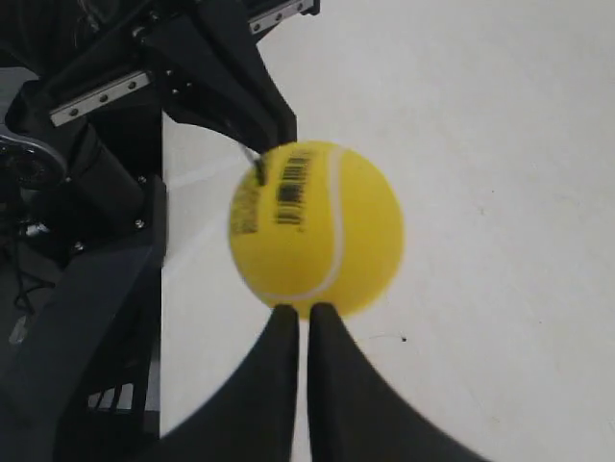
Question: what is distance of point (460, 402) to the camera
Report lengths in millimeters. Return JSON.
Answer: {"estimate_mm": 337}

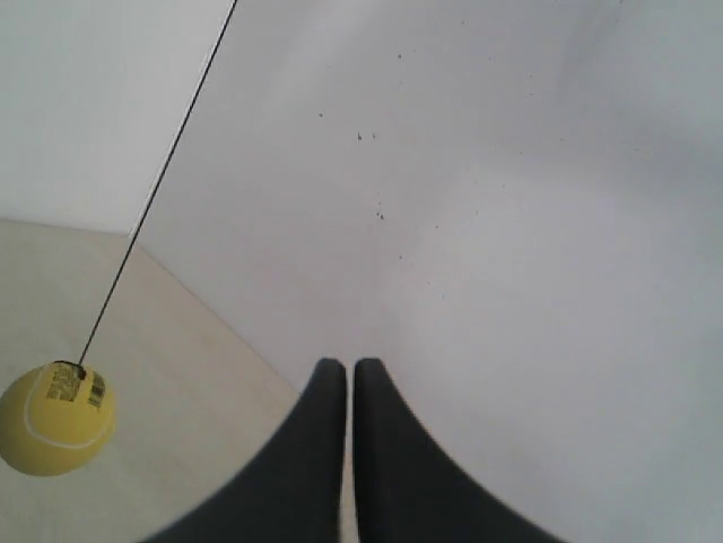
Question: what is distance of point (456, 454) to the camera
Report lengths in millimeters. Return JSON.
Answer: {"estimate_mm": 755}

